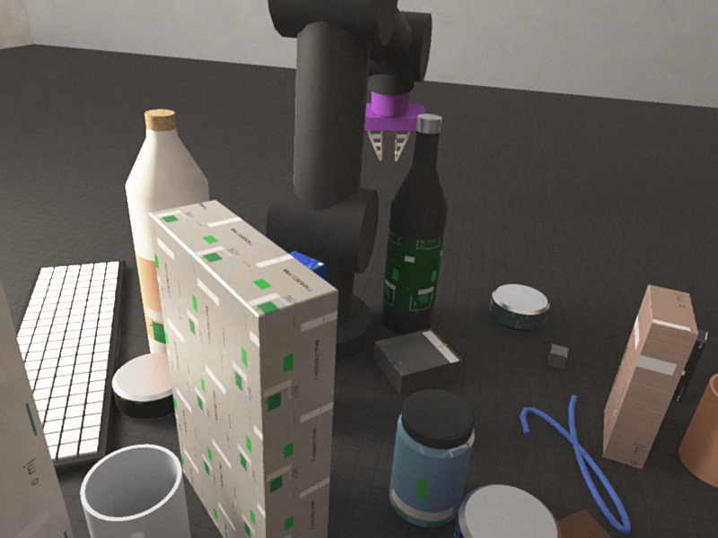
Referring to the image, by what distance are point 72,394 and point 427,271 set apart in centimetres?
45.6

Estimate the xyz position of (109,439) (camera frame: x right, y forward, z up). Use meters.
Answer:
(-0.262, 0.587, -0.180)

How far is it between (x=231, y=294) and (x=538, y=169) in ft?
4.44

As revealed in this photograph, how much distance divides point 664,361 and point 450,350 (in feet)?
0.84

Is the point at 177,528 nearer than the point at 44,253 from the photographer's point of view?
Yes

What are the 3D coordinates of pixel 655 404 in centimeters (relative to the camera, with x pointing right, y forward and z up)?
(29.9, 56.4, -13.7)

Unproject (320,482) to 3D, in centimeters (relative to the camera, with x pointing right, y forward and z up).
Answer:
(-2.9, 41.9, -16.0)

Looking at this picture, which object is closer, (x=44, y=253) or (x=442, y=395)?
(x=442, y=395)

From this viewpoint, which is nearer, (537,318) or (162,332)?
(162,332)

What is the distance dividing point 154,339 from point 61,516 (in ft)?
1.01

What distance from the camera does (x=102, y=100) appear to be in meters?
1.94

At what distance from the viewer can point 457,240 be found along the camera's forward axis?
109.1 centimetres

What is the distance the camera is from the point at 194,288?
15.35 inches

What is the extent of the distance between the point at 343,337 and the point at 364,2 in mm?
394

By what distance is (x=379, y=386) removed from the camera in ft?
2.29

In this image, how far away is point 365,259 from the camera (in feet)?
2.34

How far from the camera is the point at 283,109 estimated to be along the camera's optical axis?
1.98 m

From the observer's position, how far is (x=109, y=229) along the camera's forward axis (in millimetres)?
1046

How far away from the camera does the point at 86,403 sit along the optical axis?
622 millimetres

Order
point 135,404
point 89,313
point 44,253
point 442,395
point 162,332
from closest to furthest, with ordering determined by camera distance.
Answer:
point 442,395 < point 135,404 < point 162,332 < point 89,313 < point 44,253

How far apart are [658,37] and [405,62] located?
6.695ft

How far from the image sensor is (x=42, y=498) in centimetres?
37.5

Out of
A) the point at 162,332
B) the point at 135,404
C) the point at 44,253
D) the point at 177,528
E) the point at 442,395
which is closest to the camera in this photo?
the point at 177,528
